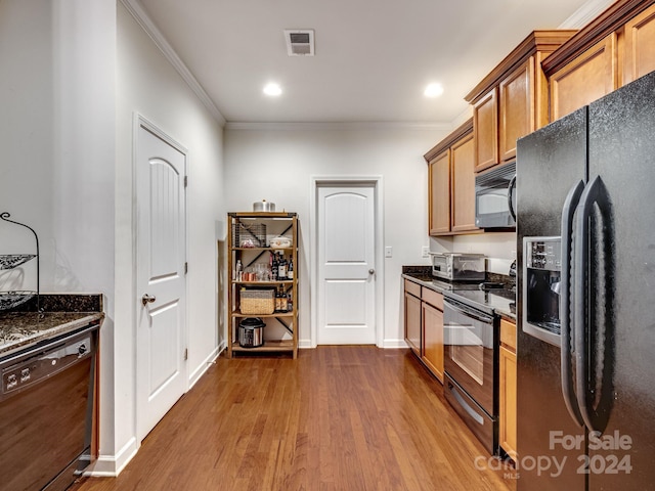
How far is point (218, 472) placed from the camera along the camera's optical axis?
181 centimetres

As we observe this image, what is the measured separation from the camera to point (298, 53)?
2.46 metres

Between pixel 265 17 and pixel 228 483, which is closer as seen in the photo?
pixel 228 483

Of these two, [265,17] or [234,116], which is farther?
[234,116]

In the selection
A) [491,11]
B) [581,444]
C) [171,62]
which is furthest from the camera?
[171,62]

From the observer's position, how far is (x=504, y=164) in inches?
84.9

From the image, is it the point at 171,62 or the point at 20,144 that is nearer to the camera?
the point at 20,144

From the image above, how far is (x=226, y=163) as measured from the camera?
3.88 meters

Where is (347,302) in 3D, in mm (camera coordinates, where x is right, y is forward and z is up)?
(243, 3984, -691)

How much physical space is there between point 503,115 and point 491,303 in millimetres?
1238

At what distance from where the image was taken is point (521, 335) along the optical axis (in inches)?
54.5

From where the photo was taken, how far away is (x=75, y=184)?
177 centimetres

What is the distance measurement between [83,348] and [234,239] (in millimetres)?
2203

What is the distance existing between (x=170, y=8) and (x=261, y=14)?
55 centimetres

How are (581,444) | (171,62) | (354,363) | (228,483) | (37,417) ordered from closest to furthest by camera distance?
1. (581,444)
2. (37,417)
3. (228,483)
4. (171,62)
5. (354,363)

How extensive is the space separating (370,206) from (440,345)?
6.13 ft

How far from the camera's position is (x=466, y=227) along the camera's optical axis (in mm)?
2949

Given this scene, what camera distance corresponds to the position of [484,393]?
77.7 inches

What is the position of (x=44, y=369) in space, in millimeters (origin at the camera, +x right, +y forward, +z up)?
(-1219, 1411, -536)

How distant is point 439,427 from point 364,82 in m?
2.81

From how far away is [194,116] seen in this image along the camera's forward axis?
2.97m

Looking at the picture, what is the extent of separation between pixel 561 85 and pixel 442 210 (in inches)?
70.0

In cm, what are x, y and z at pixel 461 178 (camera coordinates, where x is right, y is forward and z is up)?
(125, 307, 63)
